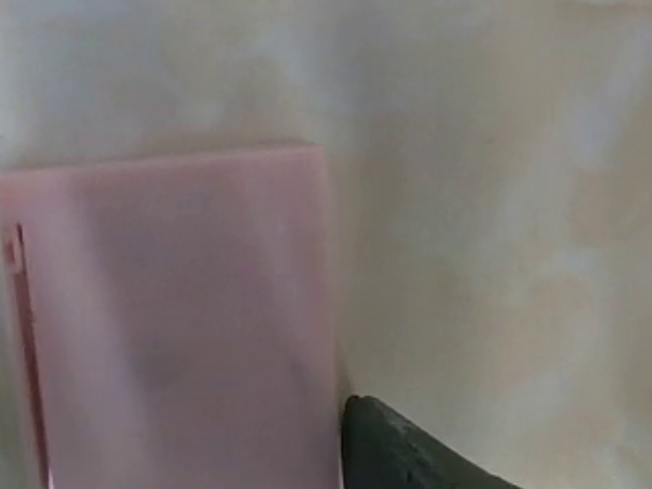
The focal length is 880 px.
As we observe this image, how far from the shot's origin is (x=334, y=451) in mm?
150

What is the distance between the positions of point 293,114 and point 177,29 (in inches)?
0.90

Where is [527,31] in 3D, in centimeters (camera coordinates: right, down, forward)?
(3.1, -3.3, 15.1)

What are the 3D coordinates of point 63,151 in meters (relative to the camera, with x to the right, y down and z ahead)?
(-0.042, -0.015, 0.138)

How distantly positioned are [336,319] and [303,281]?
0.034 feet

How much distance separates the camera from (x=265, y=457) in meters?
0.147

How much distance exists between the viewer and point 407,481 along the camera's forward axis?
0.371ft

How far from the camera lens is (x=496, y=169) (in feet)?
0.503

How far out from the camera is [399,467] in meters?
0.116

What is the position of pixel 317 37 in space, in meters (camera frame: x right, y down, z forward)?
(-0.002, -0.033, 0.144)

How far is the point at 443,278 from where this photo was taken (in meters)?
0.154

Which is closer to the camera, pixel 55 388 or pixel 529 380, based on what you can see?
pixel 55 388

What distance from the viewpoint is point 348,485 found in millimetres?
142

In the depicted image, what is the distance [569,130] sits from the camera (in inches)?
6.10

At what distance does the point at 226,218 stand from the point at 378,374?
0.039 metres

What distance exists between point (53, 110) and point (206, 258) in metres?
0.034

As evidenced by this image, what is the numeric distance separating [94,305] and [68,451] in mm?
26

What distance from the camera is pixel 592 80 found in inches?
6.07
